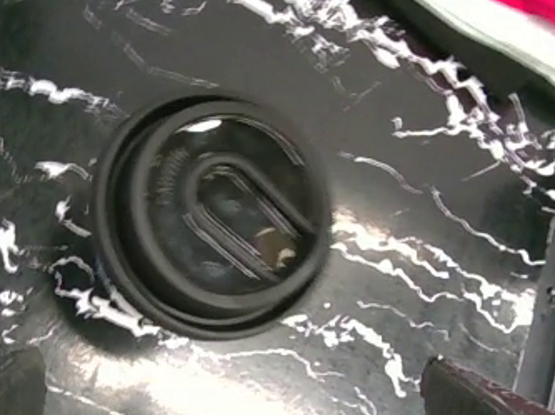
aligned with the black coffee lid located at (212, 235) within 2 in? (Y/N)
Y.
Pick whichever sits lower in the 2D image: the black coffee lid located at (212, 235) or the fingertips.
The fingertips.
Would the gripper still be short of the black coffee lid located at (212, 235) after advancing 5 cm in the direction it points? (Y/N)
Y.
